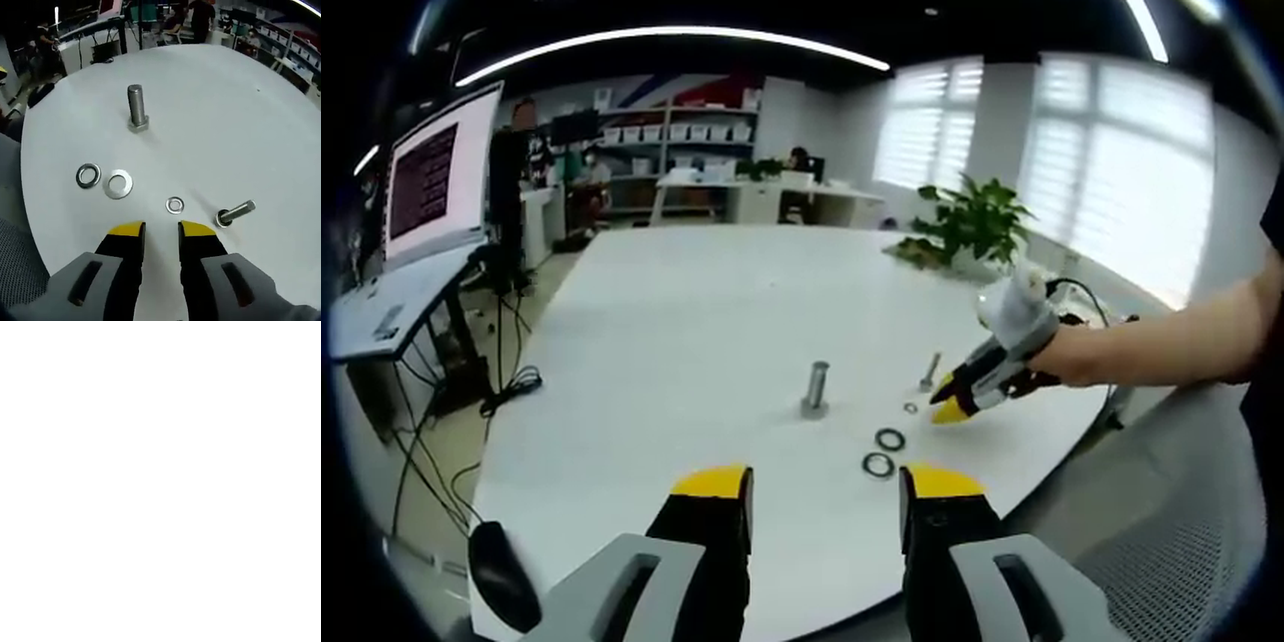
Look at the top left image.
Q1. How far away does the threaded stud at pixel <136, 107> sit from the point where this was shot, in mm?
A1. Around 172 millimetres.

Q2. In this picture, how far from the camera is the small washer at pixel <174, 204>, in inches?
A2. Around 5.8 inches.

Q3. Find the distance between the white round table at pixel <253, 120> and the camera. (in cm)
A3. Around 23.0 centimetres.

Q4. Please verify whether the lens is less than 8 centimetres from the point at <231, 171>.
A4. No.

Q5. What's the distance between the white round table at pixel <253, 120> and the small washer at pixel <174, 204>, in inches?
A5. Around 8.9 inches.

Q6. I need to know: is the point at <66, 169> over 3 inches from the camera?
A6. Yes.

